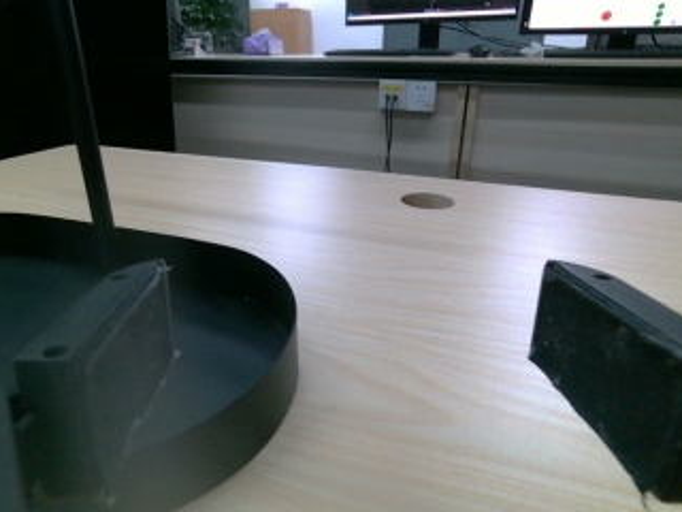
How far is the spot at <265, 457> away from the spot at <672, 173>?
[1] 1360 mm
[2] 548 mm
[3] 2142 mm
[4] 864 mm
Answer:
1
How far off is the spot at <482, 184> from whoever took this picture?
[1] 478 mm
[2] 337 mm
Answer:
1
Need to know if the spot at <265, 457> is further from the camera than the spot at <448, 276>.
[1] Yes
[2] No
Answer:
2
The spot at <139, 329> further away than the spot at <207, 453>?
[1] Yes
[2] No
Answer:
2
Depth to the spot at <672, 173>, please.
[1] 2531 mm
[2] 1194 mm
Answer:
2
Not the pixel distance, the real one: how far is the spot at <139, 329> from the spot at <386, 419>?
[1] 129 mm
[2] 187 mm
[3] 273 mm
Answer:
1
